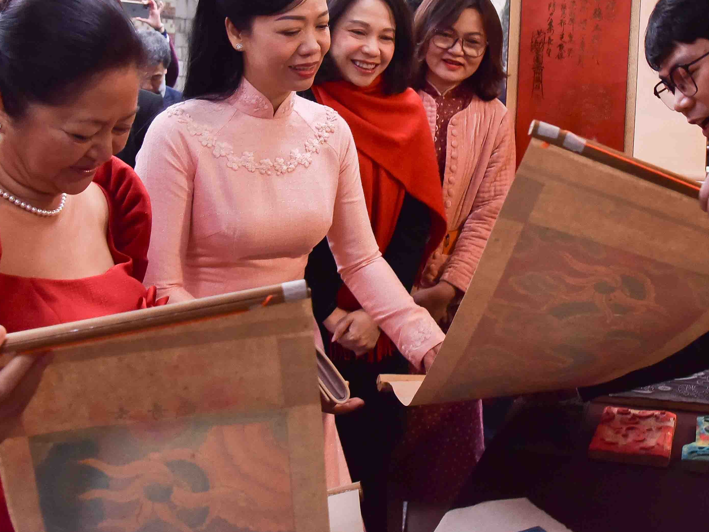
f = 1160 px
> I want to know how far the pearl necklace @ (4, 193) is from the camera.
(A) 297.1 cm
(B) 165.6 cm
B
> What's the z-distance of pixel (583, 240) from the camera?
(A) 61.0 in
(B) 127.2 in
A
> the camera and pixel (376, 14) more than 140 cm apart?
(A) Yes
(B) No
A
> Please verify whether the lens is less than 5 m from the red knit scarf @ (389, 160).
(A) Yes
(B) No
A
